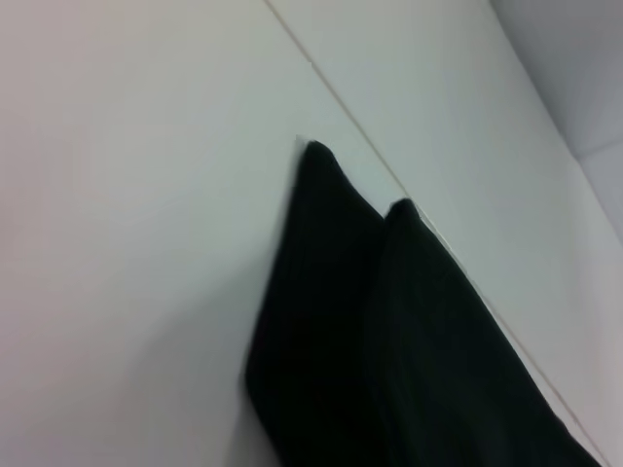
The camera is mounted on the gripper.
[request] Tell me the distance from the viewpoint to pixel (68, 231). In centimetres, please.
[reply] It's roughly 15.8 cm from the lens.
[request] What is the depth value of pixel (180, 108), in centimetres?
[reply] Around 21.4 cm.
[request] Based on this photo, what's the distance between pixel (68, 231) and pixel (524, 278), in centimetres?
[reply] ~41.3 cm
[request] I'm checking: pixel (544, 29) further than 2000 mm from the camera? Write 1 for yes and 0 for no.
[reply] 0
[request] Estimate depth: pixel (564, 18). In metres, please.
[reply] Depth: 0.813 m.
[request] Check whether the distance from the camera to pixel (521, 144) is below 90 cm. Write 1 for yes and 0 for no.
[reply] 1
